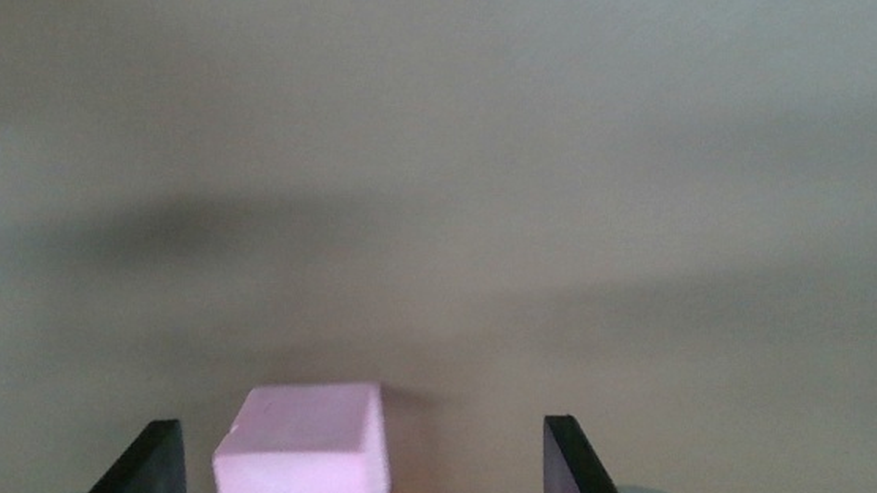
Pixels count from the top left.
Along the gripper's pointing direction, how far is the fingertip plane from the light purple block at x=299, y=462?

67 millimetres in the pointing direction.

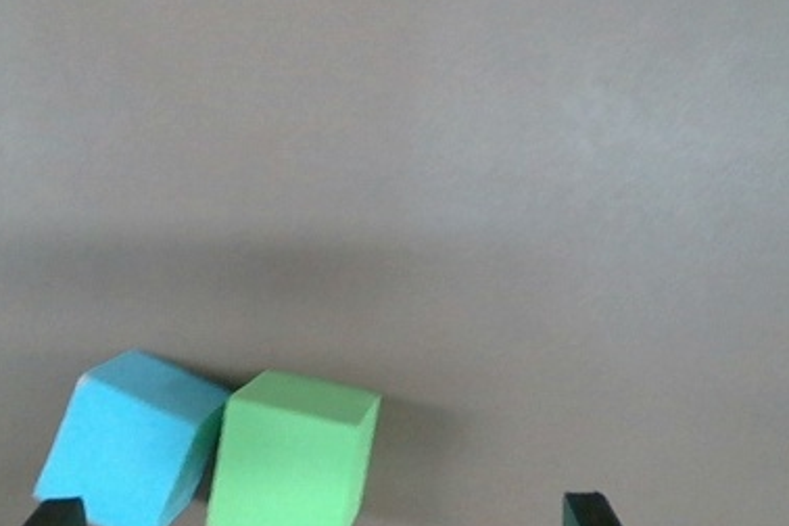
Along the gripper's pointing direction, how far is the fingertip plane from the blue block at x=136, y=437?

185 millimetres in the pointing direction.

